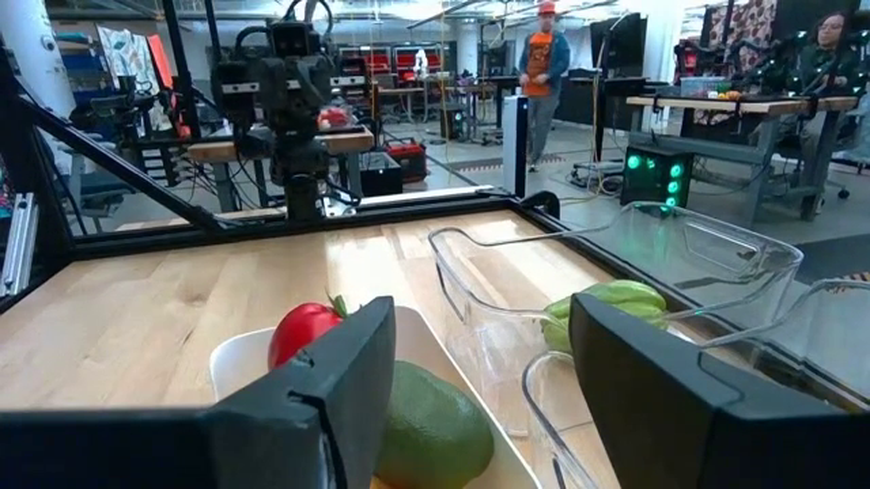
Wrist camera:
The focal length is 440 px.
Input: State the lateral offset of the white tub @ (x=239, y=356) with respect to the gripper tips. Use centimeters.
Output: left by 14.0
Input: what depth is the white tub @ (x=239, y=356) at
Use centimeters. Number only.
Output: 29.2
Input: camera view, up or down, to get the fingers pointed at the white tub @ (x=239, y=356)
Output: down
